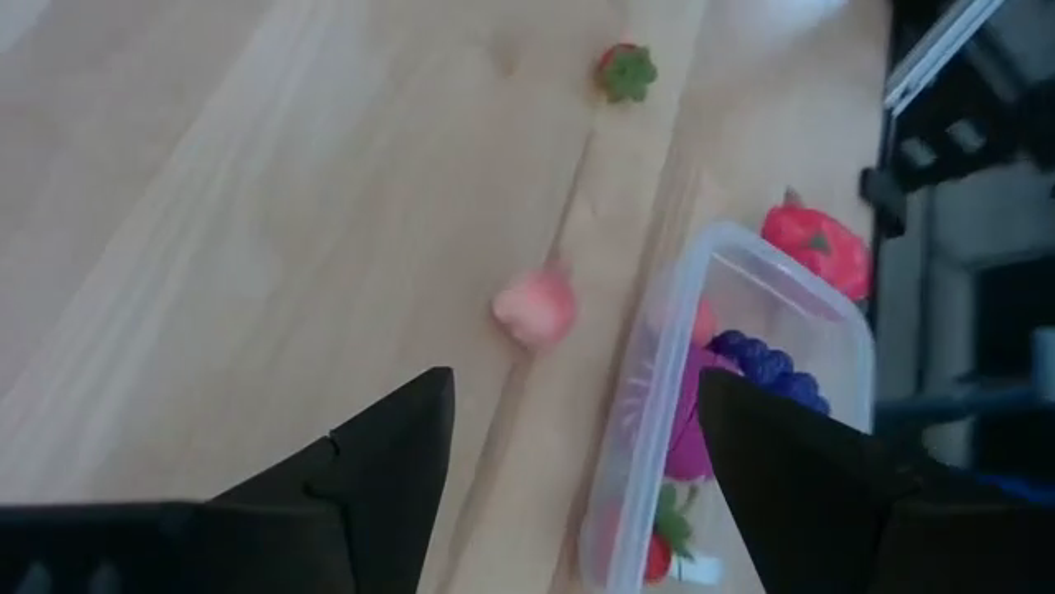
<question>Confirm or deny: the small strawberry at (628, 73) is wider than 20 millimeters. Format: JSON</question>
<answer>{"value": true}</answer>
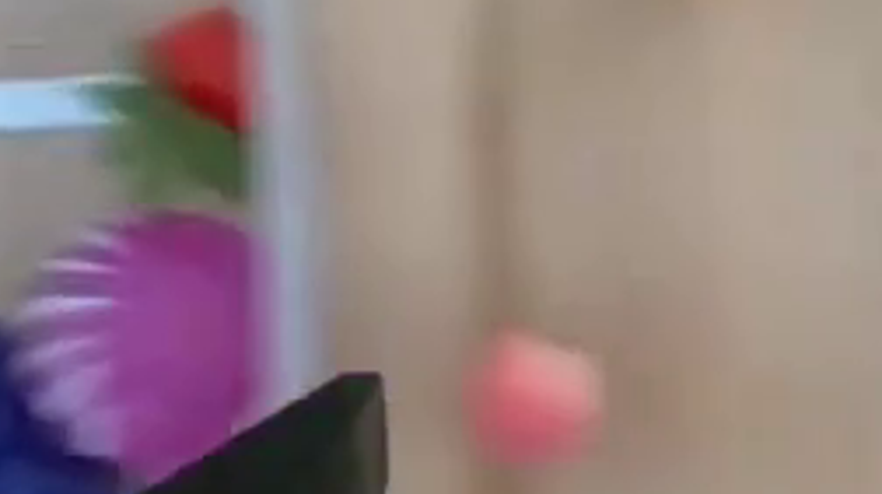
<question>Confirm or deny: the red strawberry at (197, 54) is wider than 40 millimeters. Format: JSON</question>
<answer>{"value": false}</answer>
